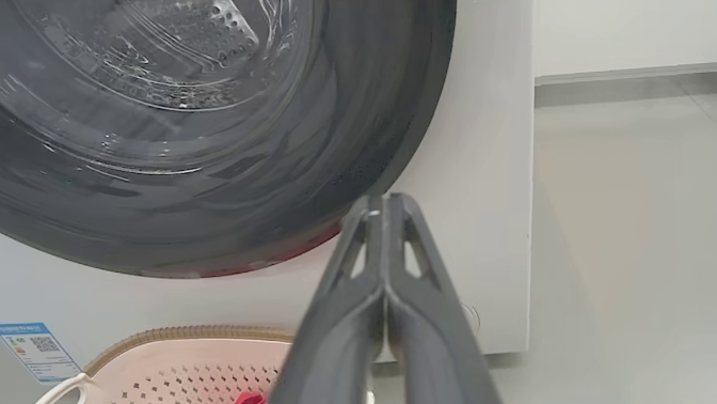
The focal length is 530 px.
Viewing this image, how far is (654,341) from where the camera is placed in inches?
23.78

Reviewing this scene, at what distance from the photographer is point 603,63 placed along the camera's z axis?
3.241 ft

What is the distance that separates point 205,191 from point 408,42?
21.9 centimetres

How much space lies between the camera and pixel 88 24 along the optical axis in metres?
0.451

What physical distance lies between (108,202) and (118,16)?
0.159m

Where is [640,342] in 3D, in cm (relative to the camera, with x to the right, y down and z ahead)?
(34.3, 17.1, 60.8)

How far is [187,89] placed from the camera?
1.539ft

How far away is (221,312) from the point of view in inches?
22.83

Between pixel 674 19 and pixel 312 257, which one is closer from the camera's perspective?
pixel 312 257

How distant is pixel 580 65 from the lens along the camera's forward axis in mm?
995

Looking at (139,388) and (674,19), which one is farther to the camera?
(674,19)

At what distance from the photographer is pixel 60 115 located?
47.2 cm

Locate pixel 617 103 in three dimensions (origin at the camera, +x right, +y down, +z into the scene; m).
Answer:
(0.562, -0.215, 1.089)

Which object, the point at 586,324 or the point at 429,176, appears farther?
the point at 586,324

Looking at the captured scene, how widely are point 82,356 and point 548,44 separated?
0.907 meters

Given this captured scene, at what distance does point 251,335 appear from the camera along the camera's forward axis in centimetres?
54.0

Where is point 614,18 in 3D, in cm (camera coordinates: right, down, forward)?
(47.8, -34.3, 93.7)

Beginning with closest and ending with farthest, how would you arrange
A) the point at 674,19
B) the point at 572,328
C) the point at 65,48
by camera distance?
the point at 65,48 → the point at 572,328 → the point at 674,19

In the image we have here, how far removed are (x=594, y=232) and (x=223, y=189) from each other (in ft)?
1.877

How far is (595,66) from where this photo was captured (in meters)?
0.994

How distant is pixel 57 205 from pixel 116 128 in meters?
0.087

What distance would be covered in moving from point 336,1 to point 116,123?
0.751 ft

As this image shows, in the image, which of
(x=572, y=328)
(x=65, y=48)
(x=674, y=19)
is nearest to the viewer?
(x=65, y=48)
